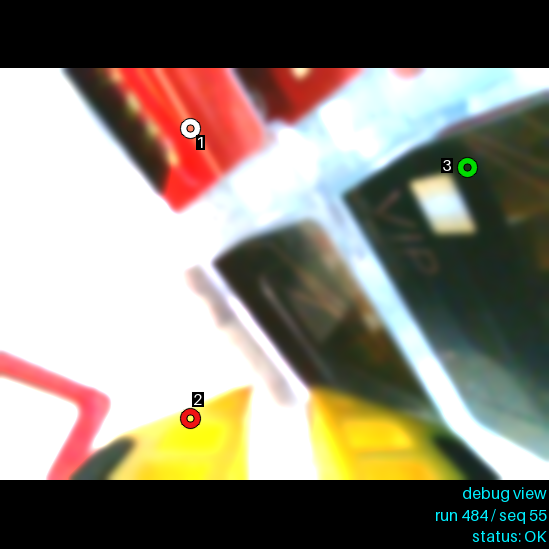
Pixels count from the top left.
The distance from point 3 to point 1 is 4.7 cm.
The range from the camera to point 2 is 7.2 cm.
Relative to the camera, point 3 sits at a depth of 4.8 cm.
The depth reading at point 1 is 6.1 cm.
